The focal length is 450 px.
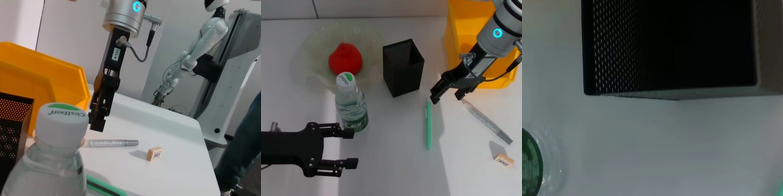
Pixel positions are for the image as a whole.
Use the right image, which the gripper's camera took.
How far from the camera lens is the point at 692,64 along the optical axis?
0.281 m

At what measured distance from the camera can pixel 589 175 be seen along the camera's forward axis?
0.308 meters

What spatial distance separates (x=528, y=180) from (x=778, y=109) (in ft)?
0.506

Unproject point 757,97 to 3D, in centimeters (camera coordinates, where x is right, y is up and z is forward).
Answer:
(6.3, 0.0, 26.6)

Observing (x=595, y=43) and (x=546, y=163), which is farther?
(x=546, y=163)

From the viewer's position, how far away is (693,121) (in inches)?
11.06

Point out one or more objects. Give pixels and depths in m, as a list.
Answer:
- pen holder (670, 4): 0.285 m

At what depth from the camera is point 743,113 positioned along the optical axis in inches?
10.59

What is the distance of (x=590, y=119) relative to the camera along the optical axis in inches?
12.21

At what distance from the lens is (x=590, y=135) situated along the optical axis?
0.310 m

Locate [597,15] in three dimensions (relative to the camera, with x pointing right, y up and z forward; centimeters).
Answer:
(-2.4, 3.6, 19.8)

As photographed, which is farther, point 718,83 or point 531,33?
point 531,33

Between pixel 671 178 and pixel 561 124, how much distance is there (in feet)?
0.290

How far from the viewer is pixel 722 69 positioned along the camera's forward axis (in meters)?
0.273

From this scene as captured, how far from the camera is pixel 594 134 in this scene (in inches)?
12.13

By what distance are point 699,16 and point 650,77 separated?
0.195 feet

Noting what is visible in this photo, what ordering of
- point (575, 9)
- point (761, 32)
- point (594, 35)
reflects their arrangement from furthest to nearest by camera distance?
point (575, 9)
point (594, 35)
point (761, 32)

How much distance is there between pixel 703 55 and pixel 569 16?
0.342ft
